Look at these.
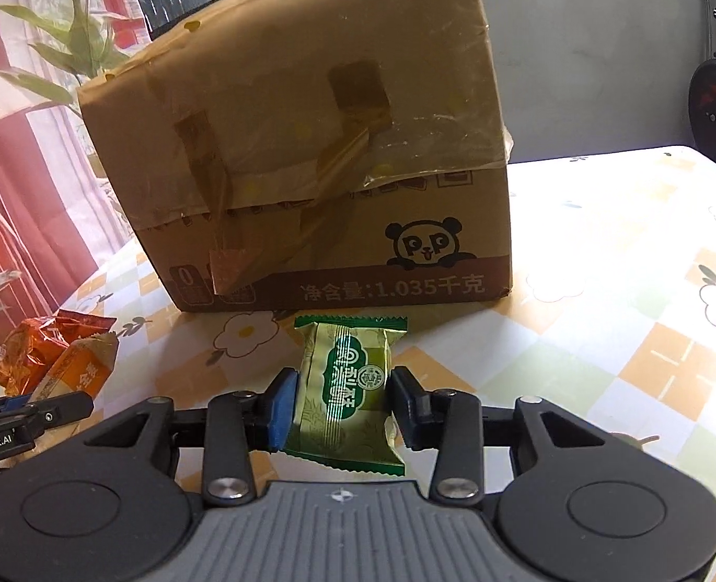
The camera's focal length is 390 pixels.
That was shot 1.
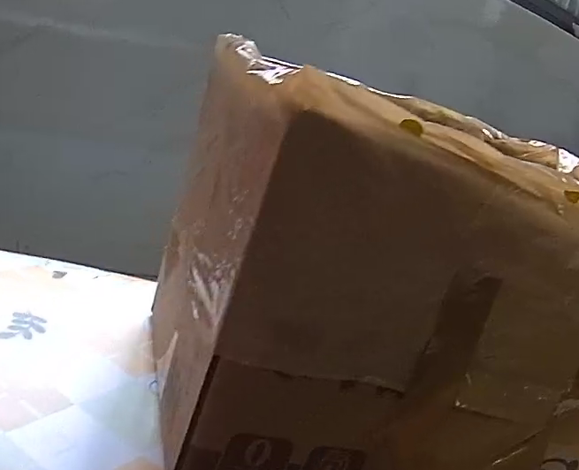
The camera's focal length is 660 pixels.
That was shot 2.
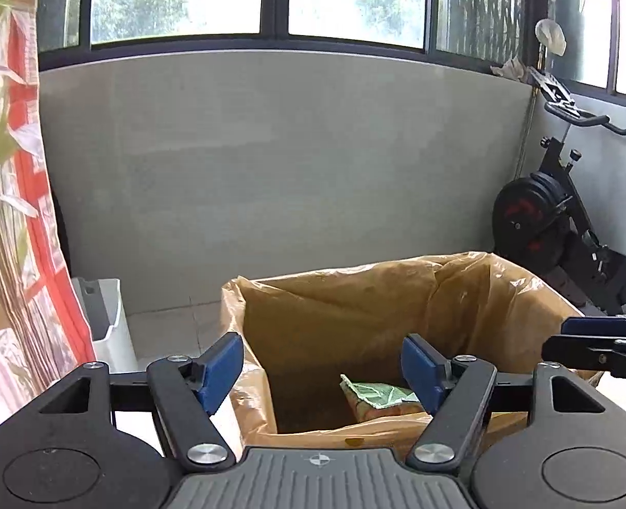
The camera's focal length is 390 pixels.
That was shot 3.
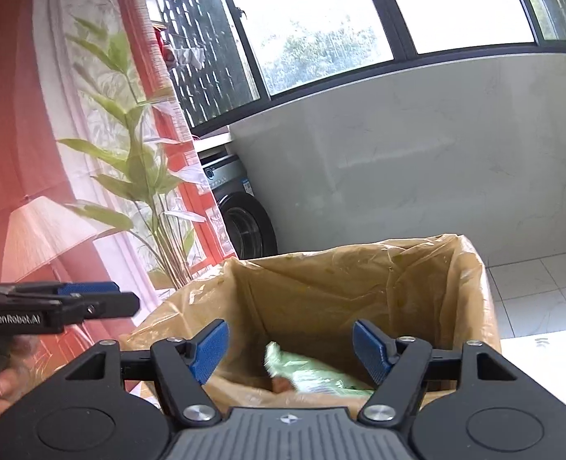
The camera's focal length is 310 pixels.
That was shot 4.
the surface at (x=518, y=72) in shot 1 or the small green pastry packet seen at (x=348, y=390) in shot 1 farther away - The surface at (x=518, y=72) in shot 1.
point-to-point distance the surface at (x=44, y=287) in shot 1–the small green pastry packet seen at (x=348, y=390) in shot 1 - 59.2 cm.
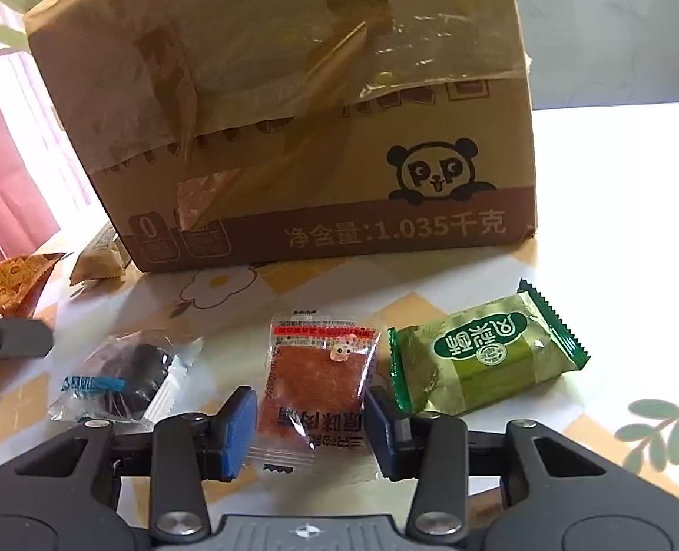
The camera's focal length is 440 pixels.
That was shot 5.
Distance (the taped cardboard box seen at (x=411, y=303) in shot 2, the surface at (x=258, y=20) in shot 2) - 132.6 cm.
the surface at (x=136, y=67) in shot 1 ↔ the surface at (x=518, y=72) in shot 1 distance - 143.2 cm.
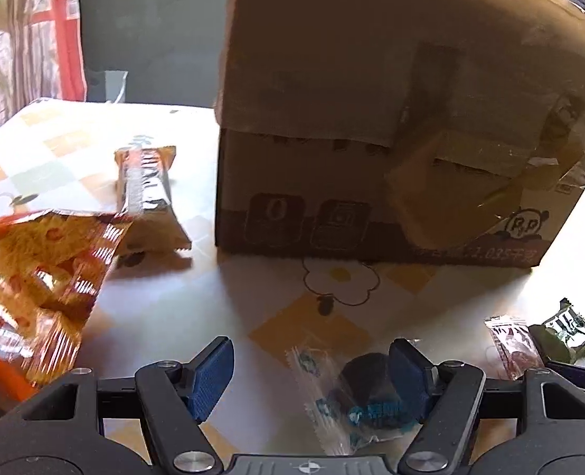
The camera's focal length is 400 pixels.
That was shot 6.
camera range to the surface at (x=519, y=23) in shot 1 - 108.7 cm.
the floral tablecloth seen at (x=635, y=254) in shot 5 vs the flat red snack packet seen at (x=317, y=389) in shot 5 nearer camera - The flat red snack packet.
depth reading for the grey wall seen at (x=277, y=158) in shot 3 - 139.9 cm.
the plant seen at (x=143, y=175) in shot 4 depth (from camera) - 66.6 cm.
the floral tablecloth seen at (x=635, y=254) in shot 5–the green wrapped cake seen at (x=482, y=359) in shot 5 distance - 12.4 cm.
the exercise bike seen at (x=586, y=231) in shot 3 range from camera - 114.2 cm.
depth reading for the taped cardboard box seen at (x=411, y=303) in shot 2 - 29.6 cm.
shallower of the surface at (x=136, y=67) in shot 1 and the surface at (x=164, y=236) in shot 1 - The surface at (x=136, y=67) in shot 1.
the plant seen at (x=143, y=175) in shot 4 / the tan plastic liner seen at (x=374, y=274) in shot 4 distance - 58.4 cm.
